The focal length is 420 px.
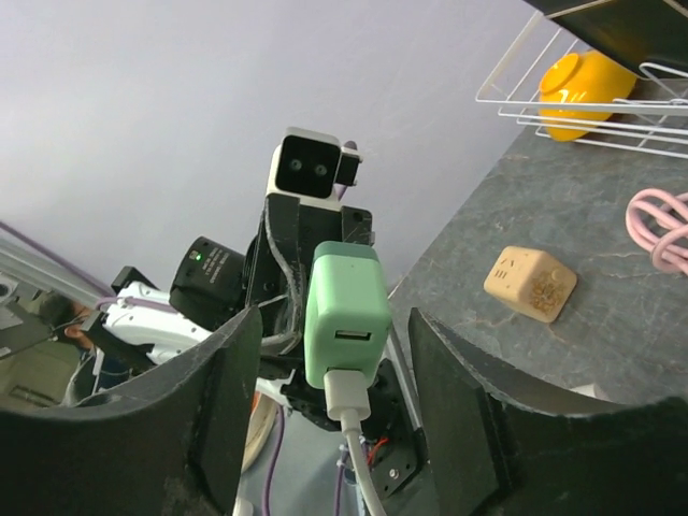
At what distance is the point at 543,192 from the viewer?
1.744 ft

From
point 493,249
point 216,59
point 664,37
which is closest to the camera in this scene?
point 664,37

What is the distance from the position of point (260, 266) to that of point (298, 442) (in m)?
0.60

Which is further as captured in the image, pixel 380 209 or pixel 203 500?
pixel 380 209

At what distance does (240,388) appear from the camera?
0.11 m

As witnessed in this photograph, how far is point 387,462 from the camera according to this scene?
1.633 ft

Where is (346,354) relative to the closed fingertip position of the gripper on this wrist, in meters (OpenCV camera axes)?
(0.003, 0.013, 0.001)

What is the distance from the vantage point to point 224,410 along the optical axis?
0.10m

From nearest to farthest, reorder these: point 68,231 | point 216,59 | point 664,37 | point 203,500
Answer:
point 203,500, point 664,37, point 216,59, point 68,231

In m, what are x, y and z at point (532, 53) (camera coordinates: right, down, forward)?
(0.308, -0.333, 0.673)

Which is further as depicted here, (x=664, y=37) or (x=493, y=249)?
(x=493, y=249)

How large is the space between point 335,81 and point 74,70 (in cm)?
40.0

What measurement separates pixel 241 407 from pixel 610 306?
0.37 metres

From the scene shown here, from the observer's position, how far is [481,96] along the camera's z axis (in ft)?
2.27

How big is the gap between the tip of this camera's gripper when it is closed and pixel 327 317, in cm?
1.0

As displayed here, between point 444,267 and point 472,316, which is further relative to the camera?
point 444,267

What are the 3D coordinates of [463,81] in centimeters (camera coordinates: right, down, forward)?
(19.9, -29.1, 68.5)

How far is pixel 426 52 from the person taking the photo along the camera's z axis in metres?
0.66

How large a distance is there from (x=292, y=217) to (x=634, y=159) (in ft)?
1.26

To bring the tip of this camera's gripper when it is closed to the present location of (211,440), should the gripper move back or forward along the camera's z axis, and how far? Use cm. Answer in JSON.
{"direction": "back", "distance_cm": 6.0}

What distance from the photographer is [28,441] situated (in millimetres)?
43

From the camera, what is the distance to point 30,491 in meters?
0.04

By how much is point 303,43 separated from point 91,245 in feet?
1.67

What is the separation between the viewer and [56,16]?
1.980 ft

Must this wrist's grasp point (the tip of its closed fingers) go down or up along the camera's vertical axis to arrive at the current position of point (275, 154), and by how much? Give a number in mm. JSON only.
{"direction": "up", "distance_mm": 96}

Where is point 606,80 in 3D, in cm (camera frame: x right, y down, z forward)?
(28.8, -19.5, 45.3)

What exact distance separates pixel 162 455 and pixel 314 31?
2.259 feet
